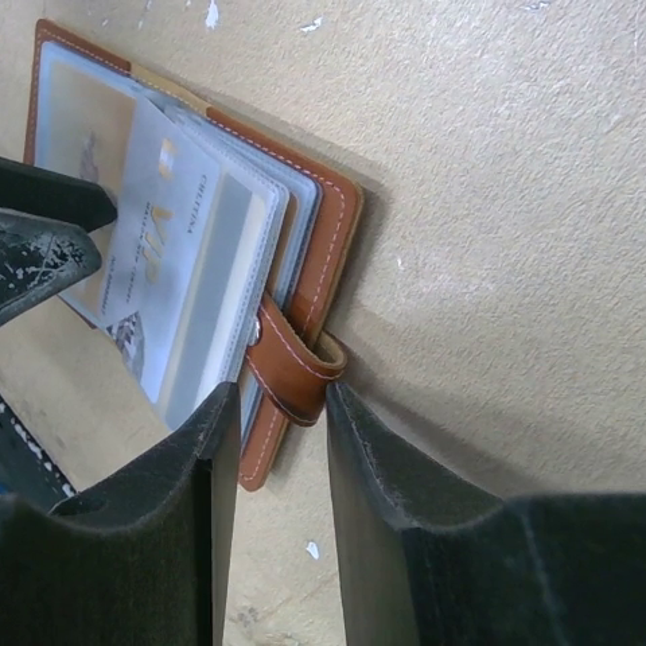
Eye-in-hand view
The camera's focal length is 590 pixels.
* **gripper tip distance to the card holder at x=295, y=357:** 1.0 cm.
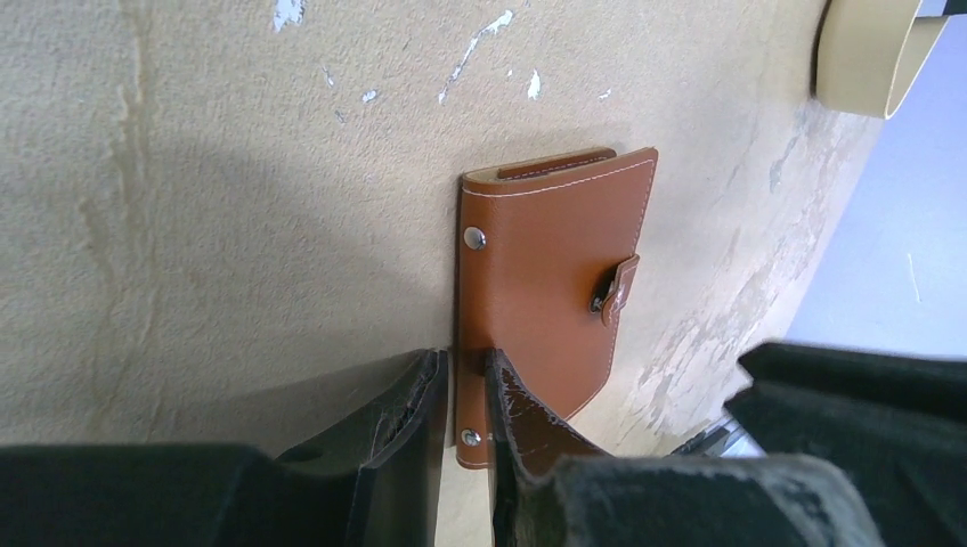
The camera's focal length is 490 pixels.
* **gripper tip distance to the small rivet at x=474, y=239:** 3.8 cm.
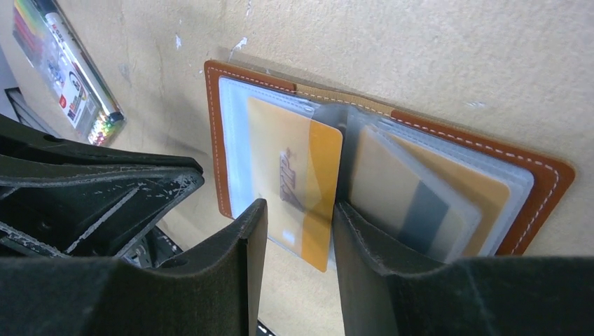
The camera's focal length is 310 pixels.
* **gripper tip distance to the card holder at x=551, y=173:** 9.8 cm.
